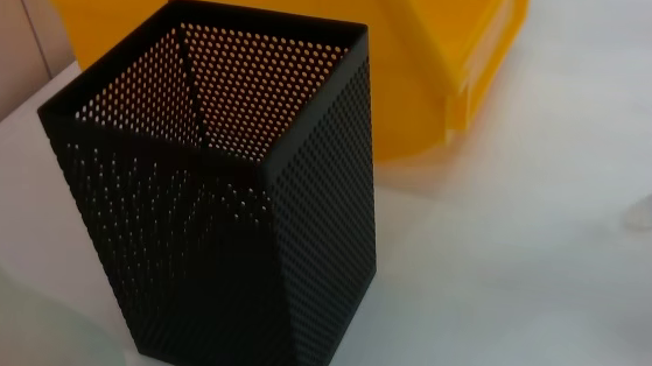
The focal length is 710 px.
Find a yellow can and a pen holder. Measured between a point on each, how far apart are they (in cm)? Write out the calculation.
Yellow can: pixel (421, 13), depth ≈ 26.5 cm
Pen holder: pixel (224, 236), depth ≈ 19.7 cm
Offset across the image ≈ 10.4 cm
Depth offset = 26.5 − 19.7 = 6.8 cm
Total distance = √(offset across the image² + depth offset²) = √(10.4² + 6.8²) = 12.4 cm
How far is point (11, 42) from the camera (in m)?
0.400
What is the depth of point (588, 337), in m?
0.259
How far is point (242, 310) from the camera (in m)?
0.219
